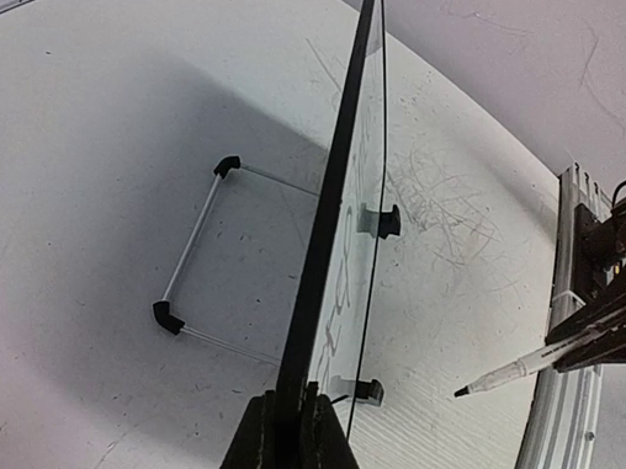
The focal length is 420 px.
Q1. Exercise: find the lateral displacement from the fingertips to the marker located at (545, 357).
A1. 117 millimeters right.

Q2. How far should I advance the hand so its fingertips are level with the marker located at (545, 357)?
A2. 52 millimeters.

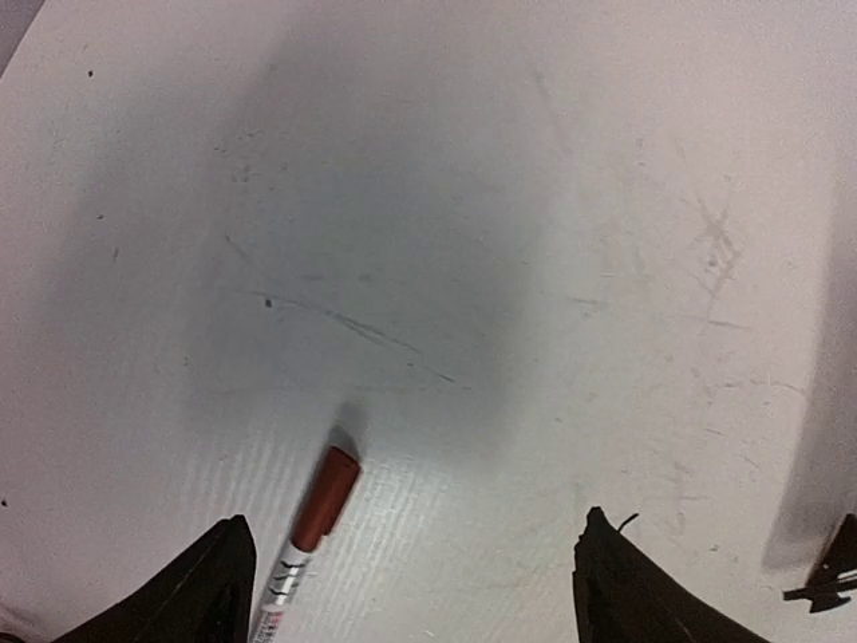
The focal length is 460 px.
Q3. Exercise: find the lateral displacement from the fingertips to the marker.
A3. 28 millimeters left.

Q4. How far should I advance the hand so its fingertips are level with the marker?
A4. 50 millimeters.

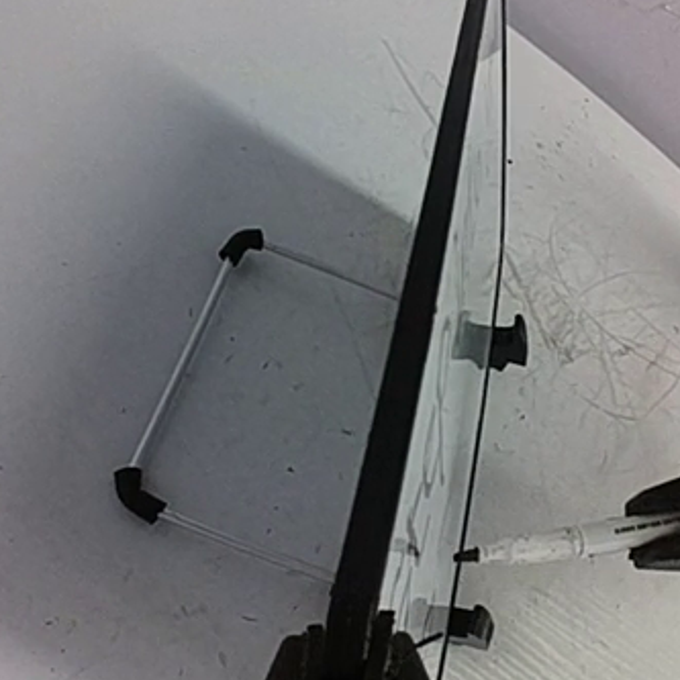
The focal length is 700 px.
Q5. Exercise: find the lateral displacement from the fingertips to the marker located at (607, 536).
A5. 68 millimeters right.

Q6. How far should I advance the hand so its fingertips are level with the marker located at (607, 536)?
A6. 68 millimeters.

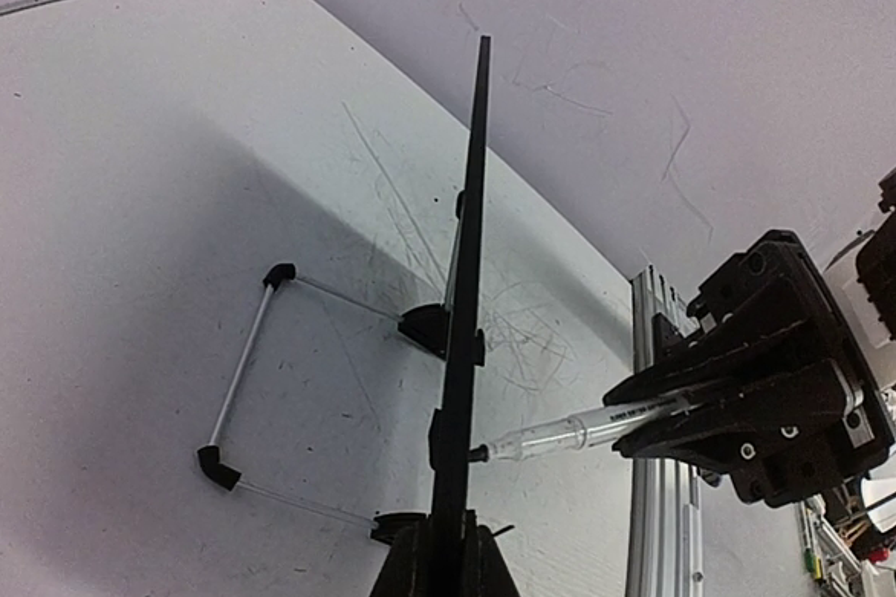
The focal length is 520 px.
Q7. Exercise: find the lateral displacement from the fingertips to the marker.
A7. 40 millimeters right.

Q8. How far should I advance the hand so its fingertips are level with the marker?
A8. 44 millimeters.

